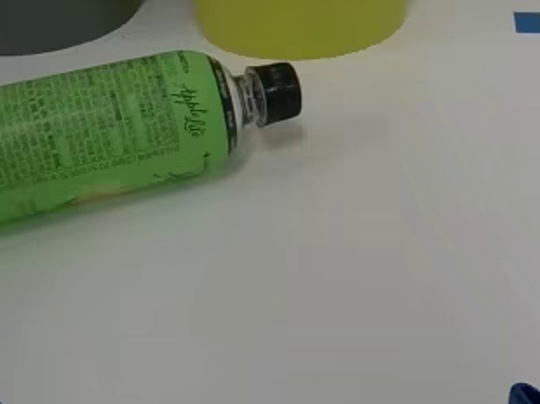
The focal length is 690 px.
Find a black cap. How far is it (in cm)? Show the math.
Pixel: (281, 86)
Opposite edges: (273, 65), (286, 119)
Size in the image = √((286 − 273)² + (119 − 65)²) = 56 px
True size ≈ 2.8 cm
Distance = focal length × true size / size in the image = 690 × 2.8 / 56 = 34.5 cm
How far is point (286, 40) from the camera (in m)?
0.457
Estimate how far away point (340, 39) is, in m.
0.458
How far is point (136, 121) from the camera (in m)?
0.315
